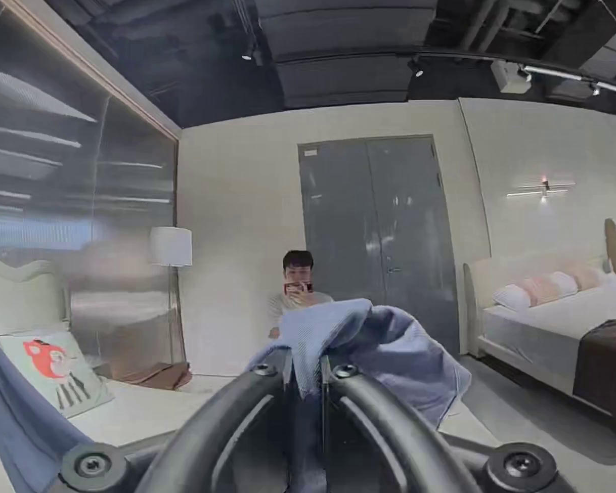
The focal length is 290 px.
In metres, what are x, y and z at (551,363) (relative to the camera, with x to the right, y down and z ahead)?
(1.487, 0.755, 1.263)

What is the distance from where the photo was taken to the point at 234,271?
9.152 feet

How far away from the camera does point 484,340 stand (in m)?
2.219

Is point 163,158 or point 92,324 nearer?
point 92,324

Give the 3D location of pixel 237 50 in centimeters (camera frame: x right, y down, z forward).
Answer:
(-88.1, -237.7, 290.1)

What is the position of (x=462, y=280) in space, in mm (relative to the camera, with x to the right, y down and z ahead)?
(1541, 358, 2603)

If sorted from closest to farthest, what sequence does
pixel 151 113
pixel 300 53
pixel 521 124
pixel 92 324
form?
pixel 92 324 → pixel 300 53 → pixel 151 113 → pixel 521 124

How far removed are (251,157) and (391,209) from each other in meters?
1.548

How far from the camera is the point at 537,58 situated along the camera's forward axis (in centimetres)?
255.8

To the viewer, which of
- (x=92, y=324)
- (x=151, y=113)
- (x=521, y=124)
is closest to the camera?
(x=92, y=324)

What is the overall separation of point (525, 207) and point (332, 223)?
7.172 feet

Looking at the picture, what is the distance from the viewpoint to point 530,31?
2.274m

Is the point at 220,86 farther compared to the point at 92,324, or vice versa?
the point at 220,86

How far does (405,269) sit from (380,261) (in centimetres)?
27.0

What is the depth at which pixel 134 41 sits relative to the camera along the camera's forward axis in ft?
7.663

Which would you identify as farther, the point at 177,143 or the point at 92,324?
the point at 177,143

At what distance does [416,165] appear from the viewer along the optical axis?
2735mm

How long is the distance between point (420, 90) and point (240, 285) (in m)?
2.913

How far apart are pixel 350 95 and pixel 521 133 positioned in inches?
83.33

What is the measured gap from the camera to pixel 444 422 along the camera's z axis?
73.6 cm

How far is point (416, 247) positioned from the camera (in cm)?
268.0

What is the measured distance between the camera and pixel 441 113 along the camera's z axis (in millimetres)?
2748

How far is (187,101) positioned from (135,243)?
6.440ft
